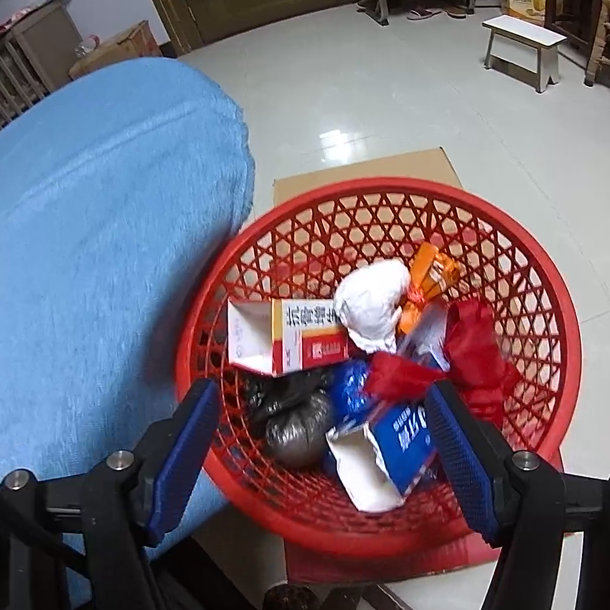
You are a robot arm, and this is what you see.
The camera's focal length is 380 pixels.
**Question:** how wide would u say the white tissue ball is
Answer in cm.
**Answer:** 4.8 cm.

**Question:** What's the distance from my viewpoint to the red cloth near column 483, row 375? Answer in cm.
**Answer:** 19.4 cm.

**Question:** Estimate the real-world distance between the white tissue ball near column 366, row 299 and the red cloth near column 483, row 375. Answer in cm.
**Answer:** 9.7 cm.

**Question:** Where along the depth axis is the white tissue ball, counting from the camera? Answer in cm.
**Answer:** 25.9 cm.

